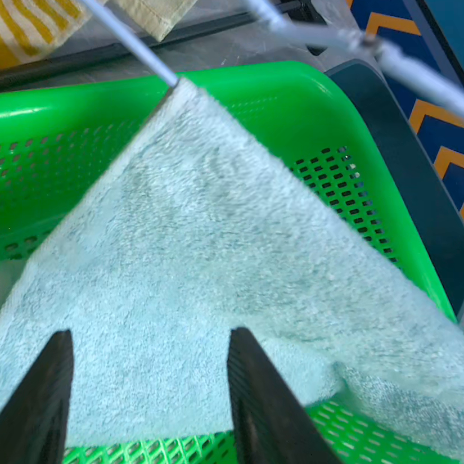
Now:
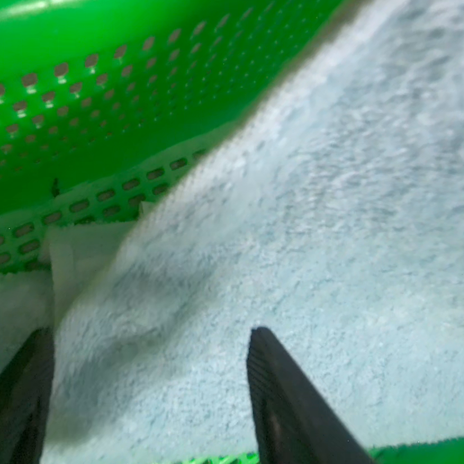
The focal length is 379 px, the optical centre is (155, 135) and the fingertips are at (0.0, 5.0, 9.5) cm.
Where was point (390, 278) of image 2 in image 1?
[184, 292]
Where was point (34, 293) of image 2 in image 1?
out of view
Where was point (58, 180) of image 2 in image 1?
out of view
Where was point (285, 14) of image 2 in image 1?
[129, 129]
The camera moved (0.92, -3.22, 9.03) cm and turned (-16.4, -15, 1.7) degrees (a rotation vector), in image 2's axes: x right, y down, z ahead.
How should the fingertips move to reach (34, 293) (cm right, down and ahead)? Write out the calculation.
In image 1: out of view, so can't triangulate
Depth ≈ 13.5 cm
Right of the camera ≈ -4.3 cm
Down from the camera ≈ 5.3 cm
Offset = (right, down, depth) - fingertips = (-4.3, 5.3, 13.5) - (0.0, 5.0, 9.5) = (-4.3, 0.3, 4.0) cm
Would closing now pinch that exact spot? no
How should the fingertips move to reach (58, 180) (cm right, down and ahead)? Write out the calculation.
In image 1: out of view, so can't triangulate
Depth ≈ 15.3 cm
Right of the camera = (x - centre x) · depth / focal length = (58 - 155) · 15.3 / 379 = -3.9 cm
Down from the camera = (y - centre y) · depth / focal length = (180 - 135) · 15.3 / 379 = 1.8 cm
Offset = (right, down, depth) - fingertips = (-3.9, 1.8, 15.3) - (0.0, 5.0, 9.5) = (-3.9, -3.2, 5.8) cm
Would closing now pinch that exact spot? no
